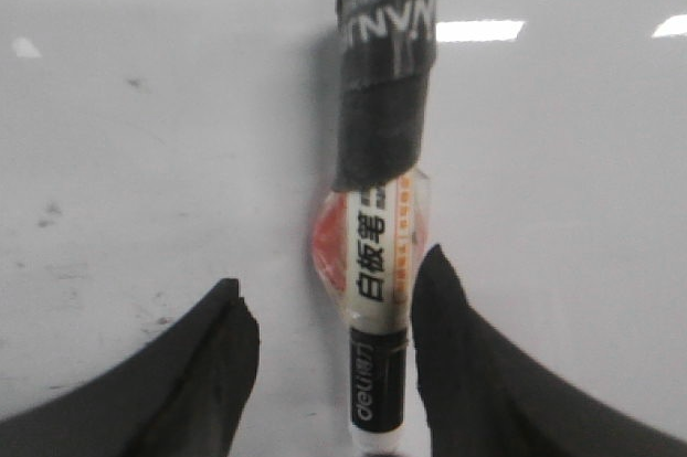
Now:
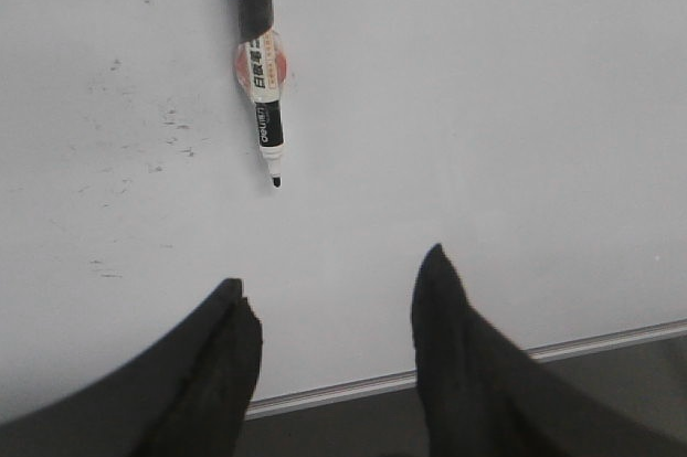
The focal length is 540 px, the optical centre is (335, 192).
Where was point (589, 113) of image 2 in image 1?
out of view
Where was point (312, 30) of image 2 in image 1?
[487, 170]
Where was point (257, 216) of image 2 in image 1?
out of view
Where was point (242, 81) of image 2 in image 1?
[325, 272]
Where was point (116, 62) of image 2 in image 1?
[51, 210]
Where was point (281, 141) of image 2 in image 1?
[398, 422]
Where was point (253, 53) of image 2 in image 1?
[366, 220]
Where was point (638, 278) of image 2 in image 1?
out of view
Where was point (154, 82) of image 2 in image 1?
[129, 257]
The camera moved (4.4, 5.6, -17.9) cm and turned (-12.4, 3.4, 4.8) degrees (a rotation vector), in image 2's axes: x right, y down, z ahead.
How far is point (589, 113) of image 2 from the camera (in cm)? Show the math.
Match in image 1: out of view, so can't triangulate
Estimated depth ~ 37.2 cm
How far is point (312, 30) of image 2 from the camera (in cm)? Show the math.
Match in image 1: (487, 170)
Lens distortion: small
With the camera's turn undone = (487, 170) rotated by (12.4, -3.4, -4.8) degrees = (450, 40)
Shift in x = 450 - 312 = 138 px
Pixels from centre = 450 - 335 = 115 px
Depth = (focal length * move right - pixels from centre * move ahead) / shift = (540 * 4.4 - 115 * (-17.9)) / 138 = (2376 - (-2058.5)) / 138 = 4434.5 / 138 = 32.1 cm
